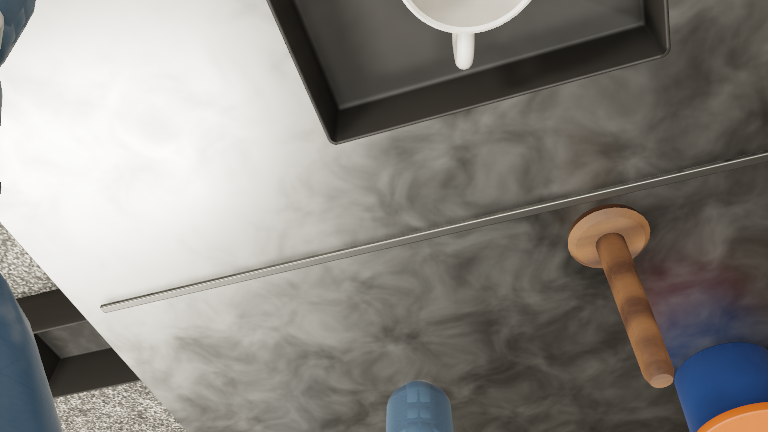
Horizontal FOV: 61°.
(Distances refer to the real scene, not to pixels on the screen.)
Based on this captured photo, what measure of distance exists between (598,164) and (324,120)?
23.6 centimetres

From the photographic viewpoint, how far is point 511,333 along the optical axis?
0.68 m

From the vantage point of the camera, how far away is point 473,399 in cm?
75.7

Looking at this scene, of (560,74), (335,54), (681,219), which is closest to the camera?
(560,74)

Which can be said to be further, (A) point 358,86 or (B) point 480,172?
(B) point 480,172

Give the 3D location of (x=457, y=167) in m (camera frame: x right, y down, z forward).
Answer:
(0.062, -0.041, 0.553)

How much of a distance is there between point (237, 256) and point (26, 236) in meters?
0.20

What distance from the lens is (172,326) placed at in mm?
686

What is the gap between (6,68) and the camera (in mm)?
502

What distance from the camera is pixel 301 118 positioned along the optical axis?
0.53 meters

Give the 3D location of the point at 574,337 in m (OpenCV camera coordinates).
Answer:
(0.199, 0.127, 0.686)

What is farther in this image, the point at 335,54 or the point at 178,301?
the point at 178,301

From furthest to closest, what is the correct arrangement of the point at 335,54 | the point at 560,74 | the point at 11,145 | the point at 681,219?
1. the point at 681,219
2. the point at 11,145
3. the point at 335,54
4. the point at 560,74

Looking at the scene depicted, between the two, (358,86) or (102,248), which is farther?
(102,248)

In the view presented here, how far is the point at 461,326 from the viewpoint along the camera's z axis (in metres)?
0.68

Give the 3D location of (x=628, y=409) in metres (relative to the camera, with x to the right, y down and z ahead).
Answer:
(0.284, 0.225, 0.763)

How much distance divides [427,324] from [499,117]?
25.0cm

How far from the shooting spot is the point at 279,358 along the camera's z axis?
716 millimetres

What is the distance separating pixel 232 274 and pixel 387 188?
0.592ft

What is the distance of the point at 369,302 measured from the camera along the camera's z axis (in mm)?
658

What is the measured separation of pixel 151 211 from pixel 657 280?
1.566ft

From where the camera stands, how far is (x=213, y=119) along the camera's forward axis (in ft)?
1.73

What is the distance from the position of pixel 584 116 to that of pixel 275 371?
0.43 meters
